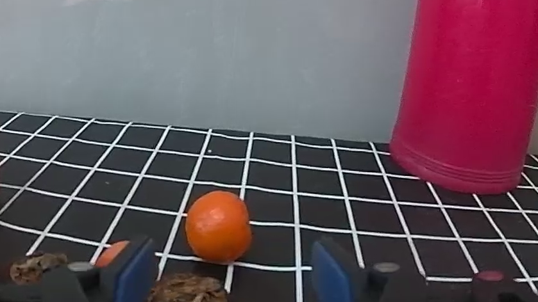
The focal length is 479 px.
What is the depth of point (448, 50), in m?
0.370
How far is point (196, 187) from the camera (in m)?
0.360
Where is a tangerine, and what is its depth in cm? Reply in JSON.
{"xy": [218, 224], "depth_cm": 26.0}
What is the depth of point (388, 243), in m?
0.304
